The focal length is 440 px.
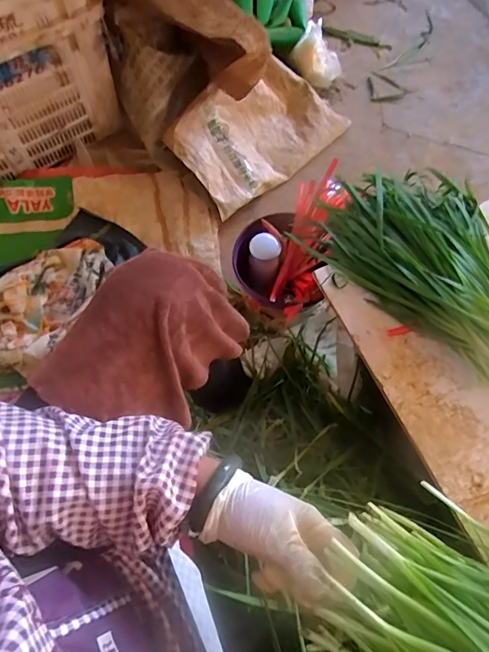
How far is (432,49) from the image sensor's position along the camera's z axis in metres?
1.502

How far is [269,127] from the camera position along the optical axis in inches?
48.12

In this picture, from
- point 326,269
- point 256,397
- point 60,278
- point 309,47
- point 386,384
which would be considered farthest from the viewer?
point 309,47

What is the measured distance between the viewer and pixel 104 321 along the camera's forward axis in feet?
1.522

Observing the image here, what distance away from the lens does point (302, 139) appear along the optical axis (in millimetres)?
1229

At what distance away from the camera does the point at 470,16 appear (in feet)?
5.130

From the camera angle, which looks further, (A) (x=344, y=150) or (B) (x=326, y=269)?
(A) (x=344, y=150)

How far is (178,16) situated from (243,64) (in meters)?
0.184

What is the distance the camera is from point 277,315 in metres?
0.953

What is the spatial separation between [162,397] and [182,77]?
1.002 metres

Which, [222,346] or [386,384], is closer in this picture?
[222,346]

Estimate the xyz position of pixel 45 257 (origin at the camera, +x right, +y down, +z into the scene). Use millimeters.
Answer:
(-438, -151, 960)

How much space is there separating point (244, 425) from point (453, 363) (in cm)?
35.5

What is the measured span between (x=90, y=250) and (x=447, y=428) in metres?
0.806

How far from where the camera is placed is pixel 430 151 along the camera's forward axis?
126.6cm

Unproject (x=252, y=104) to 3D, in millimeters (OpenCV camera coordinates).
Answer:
(20, -594, 1176)

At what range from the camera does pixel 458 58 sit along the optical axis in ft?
4.778

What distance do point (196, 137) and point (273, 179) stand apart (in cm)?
22.9

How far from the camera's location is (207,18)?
3.200ft

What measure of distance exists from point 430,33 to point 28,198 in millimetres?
1456

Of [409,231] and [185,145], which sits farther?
[185,145]

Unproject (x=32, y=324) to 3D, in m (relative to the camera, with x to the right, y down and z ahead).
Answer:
(-0.435, -0.003, 0.899)

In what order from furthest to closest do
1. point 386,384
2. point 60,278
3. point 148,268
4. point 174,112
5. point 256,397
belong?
point 174,112 → point 60,278 → point 256,397 → point 386,384 → point 148,268
